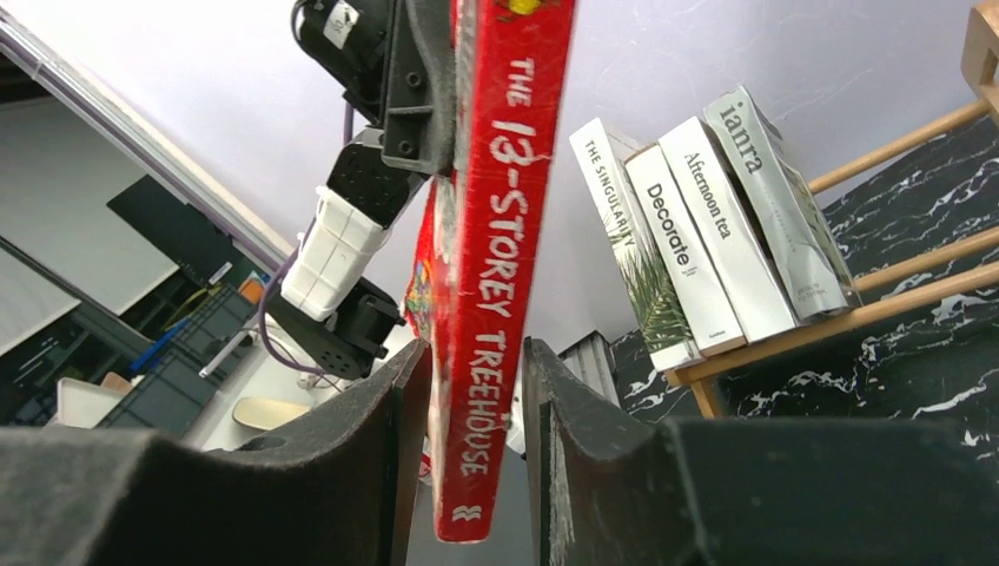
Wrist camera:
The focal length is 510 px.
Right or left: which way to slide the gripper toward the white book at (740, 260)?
right

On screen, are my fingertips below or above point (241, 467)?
above

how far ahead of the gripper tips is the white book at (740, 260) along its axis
23.2 cm

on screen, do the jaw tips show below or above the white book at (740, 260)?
below

